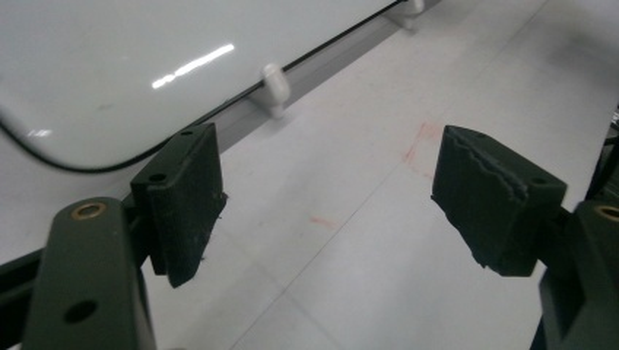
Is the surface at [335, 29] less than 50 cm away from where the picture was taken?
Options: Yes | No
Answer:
Yes
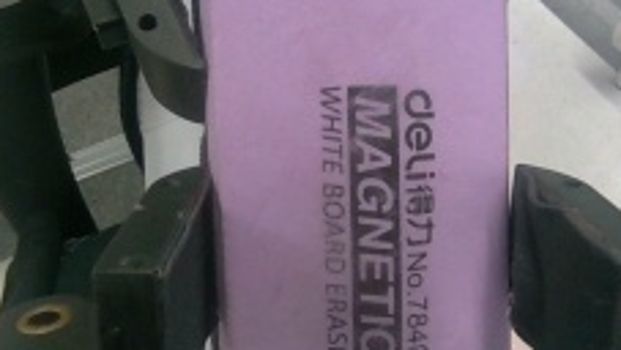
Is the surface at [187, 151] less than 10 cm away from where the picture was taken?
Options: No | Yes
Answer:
No
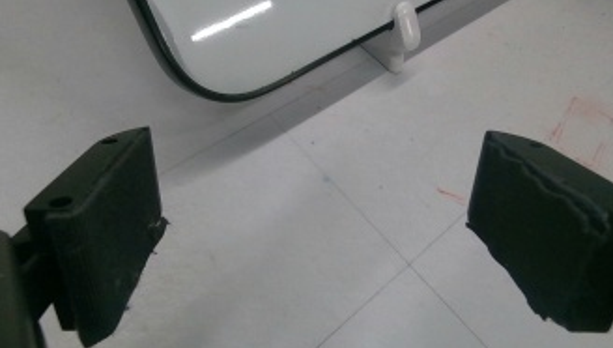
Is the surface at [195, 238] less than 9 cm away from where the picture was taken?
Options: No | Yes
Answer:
No
